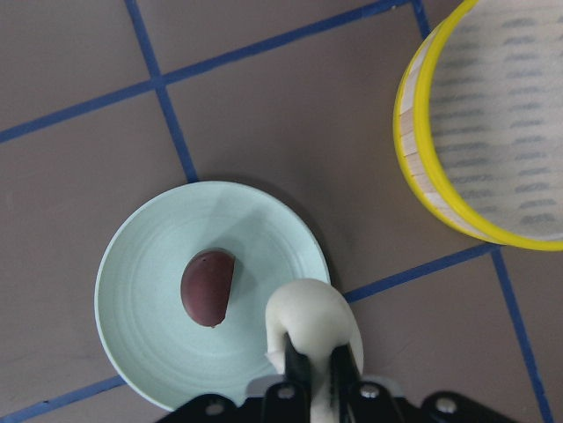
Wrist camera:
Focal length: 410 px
Query: An instruction says 'move ___ from the dark reddish-brown bun near [208, 285] to reach the cream-white bun near [310, 322]' in the camera's view. Which word would make it wrong, right or left?
Result: left
Query: To push the cream-white bun near [310, 322] away from the dark reddish-brown bun near [208, 285], should I put my hand on the right or left side of the cream-white bun near [310, 322], as seen from the camera?
Result: left
